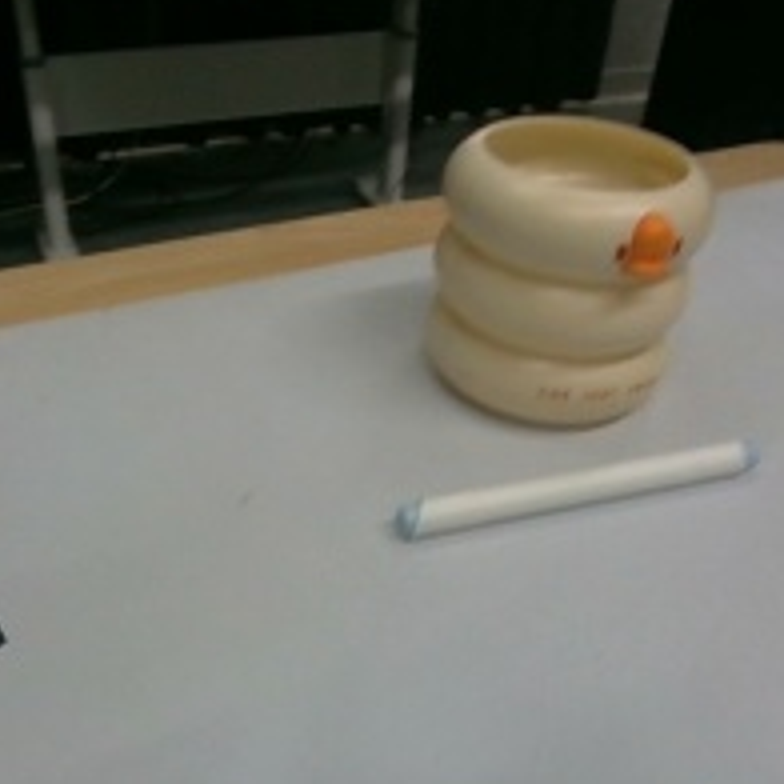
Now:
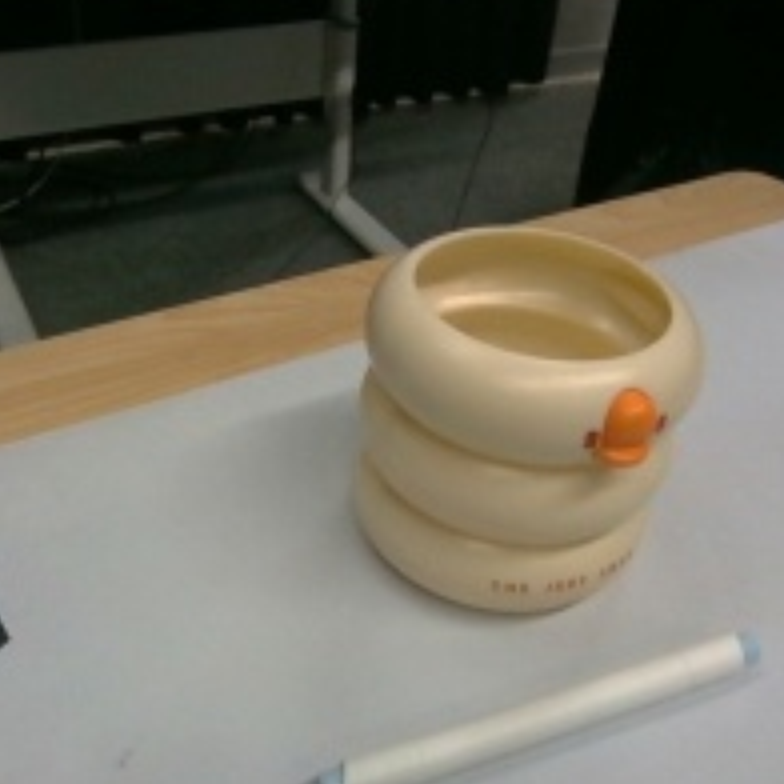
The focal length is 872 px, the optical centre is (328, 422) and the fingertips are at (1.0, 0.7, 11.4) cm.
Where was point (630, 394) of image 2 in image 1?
[652, 217]
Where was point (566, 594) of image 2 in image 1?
[600, 404]
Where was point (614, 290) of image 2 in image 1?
[644, 165]
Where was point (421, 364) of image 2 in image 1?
[486, 201]
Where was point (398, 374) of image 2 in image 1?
[467, 212]
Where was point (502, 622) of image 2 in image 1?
[549, 433]
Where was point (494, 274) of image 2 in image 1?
[547, 158]
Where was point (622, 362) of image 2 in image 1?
[646, 196]
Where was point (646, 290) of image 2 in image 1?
[668, 166]
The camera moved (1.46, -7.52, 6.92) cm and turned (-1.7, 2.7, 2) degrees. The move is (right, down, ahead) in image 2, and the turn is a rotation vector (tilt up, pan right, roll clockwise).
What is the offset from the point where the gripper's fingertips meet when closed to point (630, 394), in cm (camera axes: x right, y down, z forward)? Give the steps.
In image 1: (652, 217)
Lens distortion: small
With the camera's turn undone = (652, 217) rotated by (1.7, -2.7, -2) degrees = (601, 183)
Disparity in y = 183 - 394 = -211 px
Pixels from centre = 183 - 422 = -239 px
Depth = (focal length * move down - pixels from centre * move ahead) / disparity = (872 * (-7.52) - (-239) * 6.92) / (-211) = (-6557.44 - (-1653.88)) / (-211) = -4903.56 / (-211) = 23.2 cm
Right of the camera = (x - centre x) * depth / focal length = (630 - 328) * 23.2 / 872 = 8.0 cm
Down from the camera = (y - centre y) * depth / focal length = (394 - 422) * 23.2 / 872 = -0.7 cm
From the fingertips = (right, down, depth) - fingertips = (8.0, -0.7, 23.2) - (1.0, 0.7, 11.4) = (7.0, -1.4, 11.8) cm
Would closing now pinch that exact spot? no
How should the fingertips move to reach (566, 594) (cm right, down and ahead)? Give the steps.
In image 1: (600, 404)
Lens distortion: small
With the camera's turn undone = (600, 404) rotated by (1.7, -2.7, -2) degrees = (555, 370)
Disparity in y = 370 - 594 = -224 px
Pixels from centre = 370 - 422 = -52 px
Depth = (focal length * move down - pixels from centre * move ahead) / disparity = (872 * (-7.52) - (-52) * 6.92) / (-224) = (-6557.44 - (-359.84)) / (-224) = -6197.6 / (-224) = 27.7 cm
Right of the camera = (x - centre x) * depth / focal length = (566 - 328) * 27.7 / 872 = 7.6 cm
Down from the camera = (y - centre y) * depth / focal length = (594 - 422) * 27.7 / 872 = 5.5 cm
From the fingertips = (right, down, depth) - fingertips = (7.6, 5.5, 27.7) - (1.0, 0.7, 11.4) = (6.6, 4.8, 16.3) cm
Would closing now pinch that exact spot? no
